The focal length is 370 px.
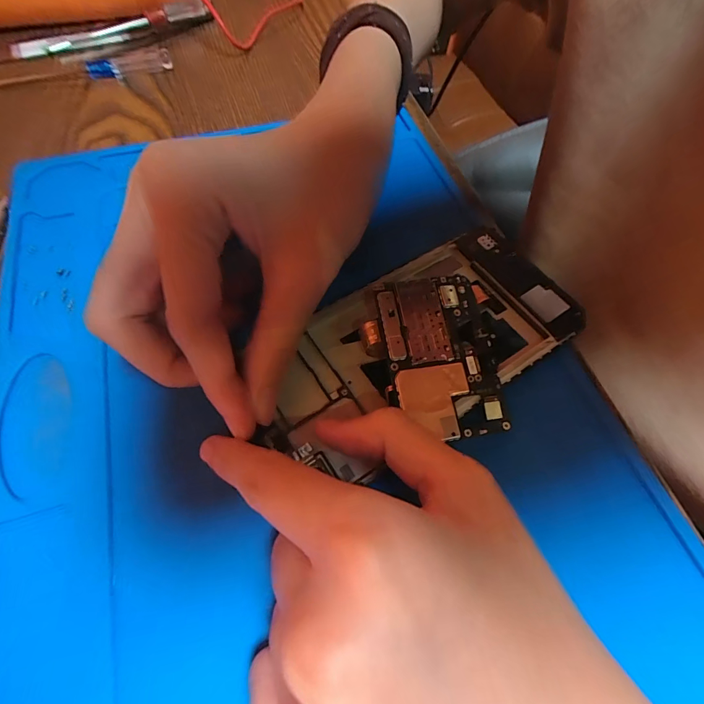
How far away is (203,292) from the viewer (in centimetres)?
11.0

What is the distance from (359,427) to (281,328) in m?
0.043

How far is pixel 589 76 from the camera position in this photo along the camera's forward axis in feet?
0.653

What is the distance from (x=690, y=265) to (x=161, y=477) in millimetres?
293

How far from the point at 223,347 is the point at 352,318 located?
0.210ft

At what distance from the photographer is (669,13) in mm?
172

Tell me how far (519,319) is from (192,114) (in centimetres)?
23.7

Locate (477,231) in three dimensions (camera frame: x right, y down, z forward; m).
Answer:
(0.062, -0.059, 0.183)

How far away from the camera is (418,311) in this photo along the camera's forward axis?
149 mm

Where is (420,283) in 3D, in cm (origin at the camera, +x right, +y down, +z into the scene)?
(2.8, -2.8, 15.2)

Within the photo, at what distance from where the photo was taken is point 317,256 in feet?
0.415

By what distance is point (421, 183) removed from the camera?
0.213 metres

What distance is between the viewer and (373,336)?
14.3 cm

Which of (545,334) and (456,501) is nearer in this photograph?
(456,501)

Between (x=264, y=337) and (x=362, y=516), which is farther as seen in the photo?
(x=264, y=337)

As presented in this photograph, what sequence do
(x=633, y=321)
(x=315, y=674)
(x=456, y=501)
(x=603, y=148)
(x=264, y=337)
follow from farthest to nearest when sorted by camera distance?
1. (x=633, y=321)
2. (x=603, y=148)
3. (x=264, y=337)
4. (x=456, y=501)
5. (x=315, y=674)

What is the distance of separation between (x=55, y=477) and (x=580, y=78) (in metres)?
0.306

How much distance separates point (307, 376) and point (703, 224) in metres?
0.235

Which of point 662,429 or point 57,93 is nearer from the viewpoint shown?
point 662,429

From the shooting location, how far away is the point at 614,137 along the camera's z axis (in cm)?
21.3

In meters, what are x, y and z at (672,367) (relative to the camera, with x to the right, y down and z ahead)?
(0.194, 0.010, 0.225)

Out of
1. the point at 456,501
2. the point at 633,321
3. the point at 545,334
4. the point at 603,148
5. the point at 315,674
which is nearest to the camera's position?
the point at 315,674

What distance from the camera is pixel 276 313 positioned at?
127 mm
